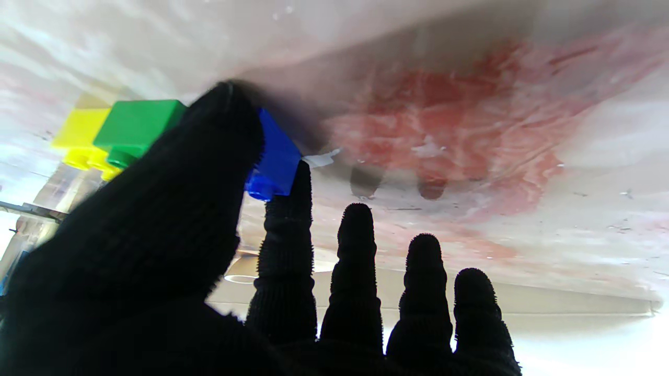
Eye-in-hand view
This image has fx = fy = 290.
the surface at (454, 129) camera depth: 0.092m
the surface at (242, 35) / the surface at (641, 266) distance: 0.279m
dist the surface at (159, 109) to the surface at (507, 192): 0.146m
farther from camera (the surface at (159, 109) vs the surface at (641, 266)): the surface at (641, 266)
